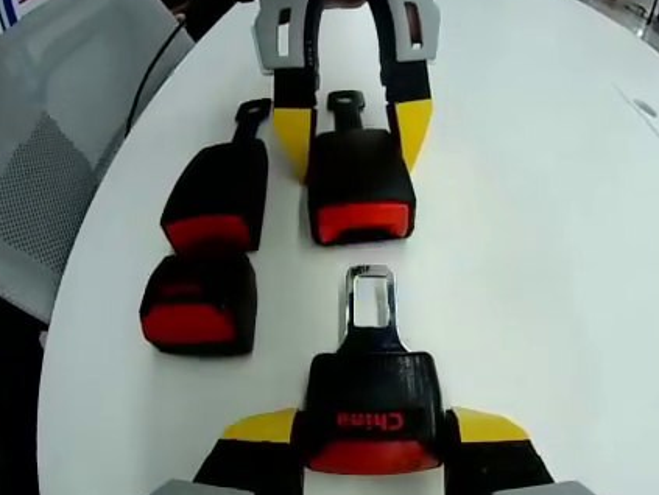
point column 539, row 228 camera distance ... 17.3cm.
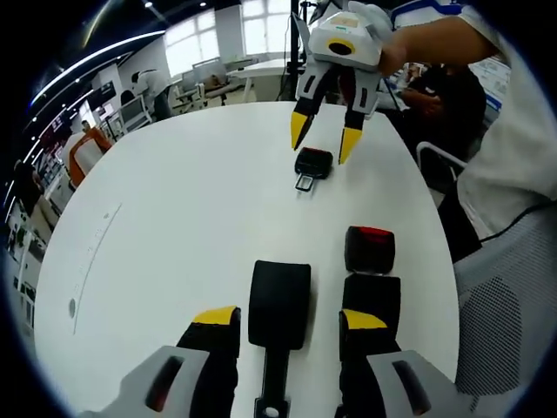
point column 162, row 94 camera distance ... 184.9cm.
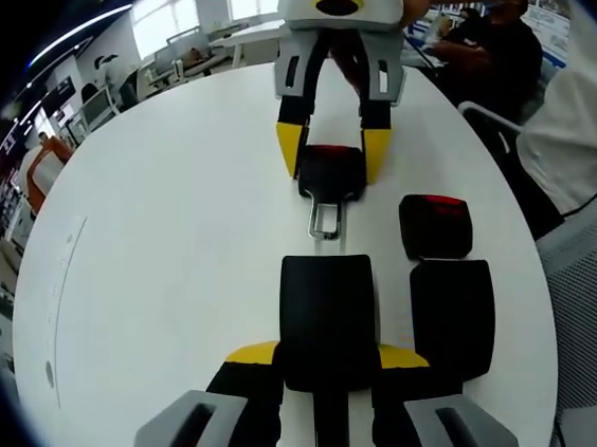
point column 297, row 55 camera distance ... 14.3cm.
